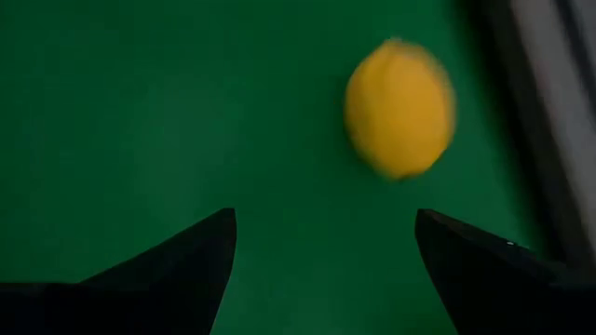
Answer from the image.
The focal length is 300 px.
Prompt: Need depth of the surface at (x=156, y=91) from the camera. I need it in cm.
Response: 17.6 cm

Prompt: How far is the surface at (x=469, y=136) away from the surface at (x=331, y=216), in cm?
Response: 10.2 cm

Prompt: depth of the surface at (x=70, y=207)
I need it in cm.
Response: 17.2 cm

Prompt: How much distance separates the camera from the surface at (x=331, y=216), in cm?
Response: 18.5 cm

Prompt: depth from camera for the surface at (x=469, y=136)
I need it in cm.
Response: 19.2 cm

Prompt: Tell me how far into the scene the surface at (x=498, y=176) sits, measured from the camera. I need it in cm.
Response: 19.3 cm

